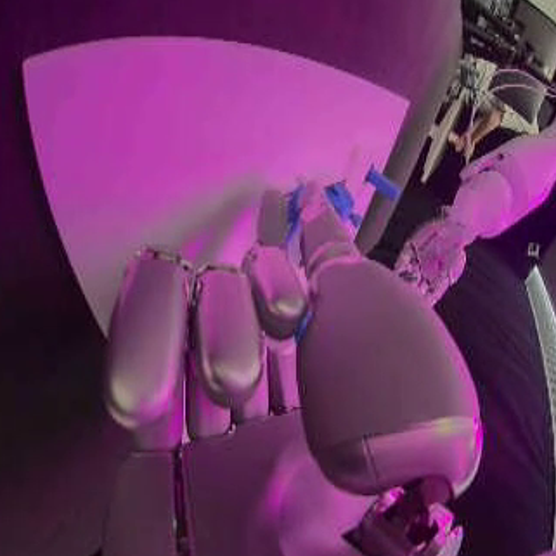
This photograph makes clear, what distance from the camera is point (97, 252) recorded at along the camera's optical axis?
0.081m

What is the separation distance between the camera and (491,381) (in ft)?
2.990

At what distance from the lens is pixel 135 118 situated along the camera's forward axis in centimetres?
6.9

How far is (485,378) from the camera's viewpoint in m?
0.919

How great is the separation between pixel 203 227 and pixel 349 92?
0.141m

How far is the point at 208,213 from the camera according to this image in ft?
0.398

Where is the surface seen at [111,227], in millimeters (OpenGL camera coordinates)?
(-69, 16, -81)

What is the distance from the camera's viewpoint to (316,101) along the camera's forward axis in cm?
13.8

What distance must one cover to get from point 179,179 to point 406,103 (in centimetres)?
32.7

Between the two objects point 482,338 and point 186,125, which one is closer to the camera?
point 186,125

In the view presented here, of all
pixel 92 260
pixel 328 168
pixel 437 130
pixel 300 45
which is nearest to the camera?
pixel 92 260

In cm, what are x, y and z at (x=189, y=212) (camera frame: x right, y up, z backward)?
(-4.5, 2.6, -11.1)

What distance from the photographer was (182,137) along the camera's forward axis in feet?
0.289

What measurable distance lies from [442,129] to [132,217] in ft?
5.604

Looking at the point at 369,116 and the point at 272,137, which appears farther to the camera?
the point at 369,116

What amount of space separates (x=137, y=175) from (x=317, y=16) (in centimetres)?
11.7

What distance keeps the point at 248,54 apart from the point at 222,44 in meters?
0.015

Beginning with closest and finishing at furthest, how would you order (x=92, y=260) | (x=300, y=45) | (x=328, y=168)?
(x=92, y=260) < (x=300, y=45) < (x=328, y=168)

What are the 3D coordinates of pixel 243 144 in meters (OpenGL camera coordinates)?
(-0.019, 0.056, -0.115)

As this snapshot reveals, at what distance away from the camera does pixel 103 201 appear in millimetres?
74

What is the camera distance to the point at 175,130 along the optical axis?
84 millimetres

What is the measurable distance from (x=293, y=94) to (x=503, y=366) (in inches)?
67.81

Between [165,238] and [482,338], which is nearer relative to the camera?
[165,238]
